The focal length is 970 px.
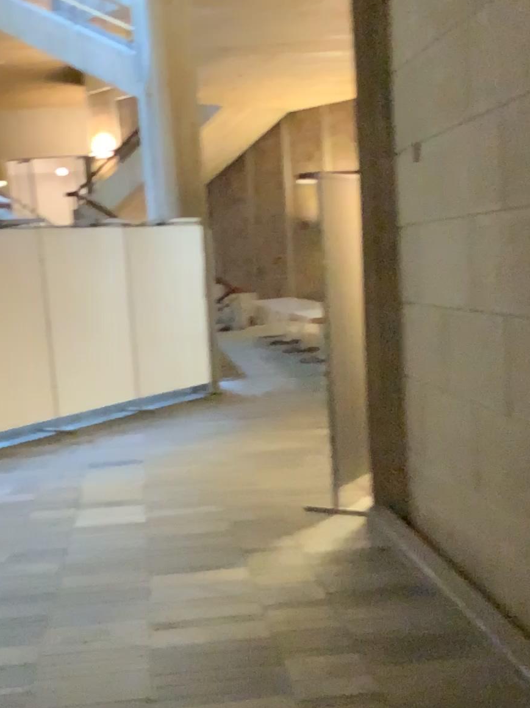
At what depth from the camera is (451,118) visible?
4255 mm

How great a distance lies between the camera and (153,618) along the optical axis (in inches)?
160

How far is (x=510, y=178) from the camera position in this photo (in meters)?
3.64

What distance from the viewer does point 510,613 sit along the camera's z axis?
12.7 ft

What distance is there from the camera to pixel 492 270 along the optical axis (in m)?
3.90

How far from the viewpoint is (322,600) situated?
4205 mm

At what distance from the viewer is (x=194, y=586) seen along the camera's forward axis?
4.44 meters

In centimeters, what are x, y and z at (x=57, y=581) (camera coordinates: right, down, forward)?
(-101, 111, 460)

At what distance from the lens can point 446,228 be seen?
14.5ft

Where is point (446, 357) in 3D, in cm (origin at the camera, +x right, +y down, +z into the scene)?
(84, 2, 455)

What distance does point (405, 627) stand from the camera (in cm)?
386
